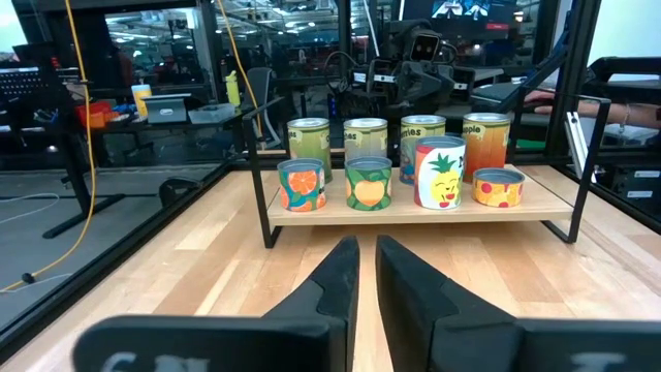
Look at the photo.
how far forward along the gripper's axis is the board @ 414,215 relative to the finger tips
30.5 cm ahead.
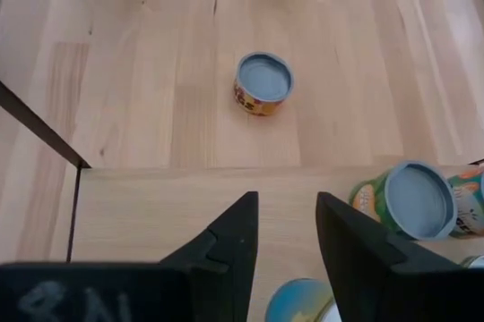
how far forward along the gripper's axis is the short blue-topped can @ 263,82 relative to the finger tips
23.4 cm ahead.
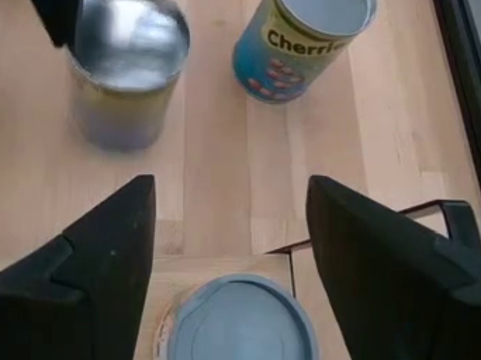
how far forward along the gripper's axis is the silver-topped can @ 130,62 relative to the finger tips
13.3 cm ahead.
